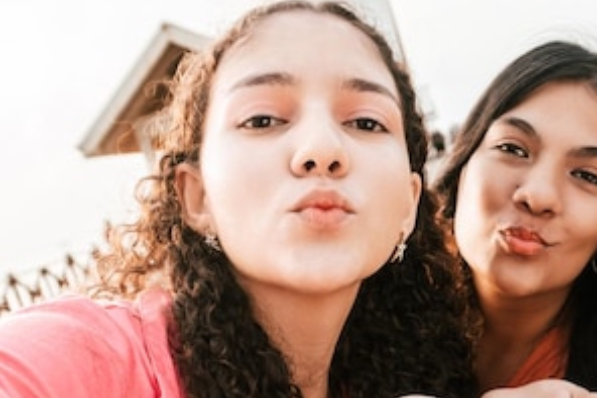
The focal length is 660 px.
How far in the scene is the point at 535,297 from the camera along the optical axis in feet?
6.05

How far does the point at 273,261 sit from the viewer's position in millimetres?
1083

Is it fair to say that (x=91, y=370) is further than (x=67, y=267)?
No

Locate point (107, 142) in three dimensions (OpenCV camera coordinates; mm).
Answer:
(-2154, -617, 8290)

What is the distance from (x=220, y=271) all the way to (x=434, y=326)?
1.84 feet

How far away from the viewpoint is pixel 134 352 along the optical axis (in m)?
1.00

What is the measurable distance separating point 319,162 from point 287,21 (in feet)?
1.14

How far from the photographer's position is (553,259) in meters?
1.72

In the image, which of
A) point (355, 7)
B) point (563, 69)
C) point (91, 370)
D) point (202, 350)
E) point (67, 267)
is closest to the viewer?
point (91, 370)

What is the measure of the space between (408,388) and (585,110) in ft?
3.20

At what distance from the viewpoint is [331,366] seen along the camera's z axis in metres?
1.38

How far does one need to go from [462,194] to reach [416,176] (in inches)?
19.1

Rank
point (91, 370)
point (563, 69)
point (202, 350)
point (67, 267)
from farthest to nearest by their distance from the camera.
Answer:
point (67, 267) > point (563, 69) > point (202, 350) > point (91, 370)

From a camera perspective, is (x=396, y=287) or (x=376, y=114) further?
(x=396, y=287)

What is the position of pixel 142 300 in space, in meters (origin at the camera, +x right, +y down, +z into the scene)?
(-0.27, 0.18, 1.23)

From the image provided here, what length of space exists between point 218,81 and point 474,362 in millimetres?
952

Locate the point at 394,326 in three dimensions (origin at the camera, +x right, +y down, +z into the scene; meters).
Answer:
(0.21, 0.28, 1.46)

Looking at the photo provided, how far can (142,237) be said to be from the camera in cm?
143

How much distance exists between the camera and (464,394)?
1.48m

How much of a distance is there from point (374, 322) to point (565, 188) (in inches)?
27.4

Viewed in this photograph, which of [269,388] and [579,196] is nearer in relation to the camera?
[269,388]

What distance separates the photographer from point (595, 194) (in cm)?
176

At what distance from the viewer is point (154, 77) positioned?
26.1 feet
